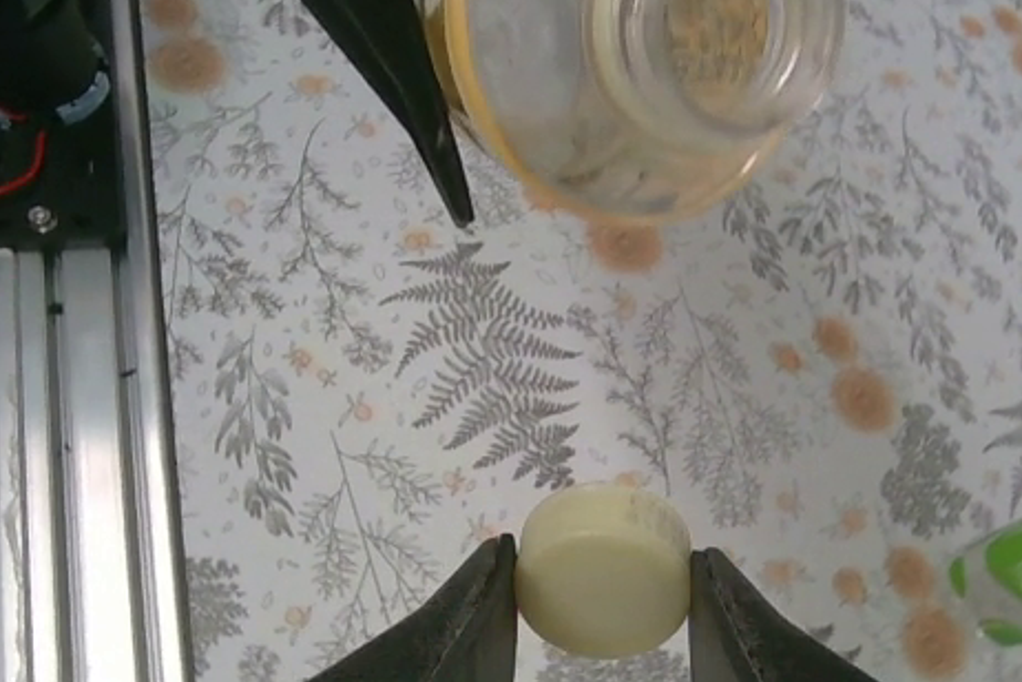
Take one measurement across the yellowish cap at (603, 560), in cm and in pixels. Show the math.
Actual span ≈ 3.1 cm
Opposite edges: (600, 658), (606, 483)
Apparent span = √((606 − 600)² + (658 − 483)²) = 175 px
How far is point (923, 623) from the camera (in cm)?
48.3
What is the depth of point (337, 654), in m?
0.401
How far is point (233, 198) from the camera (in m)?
0.468
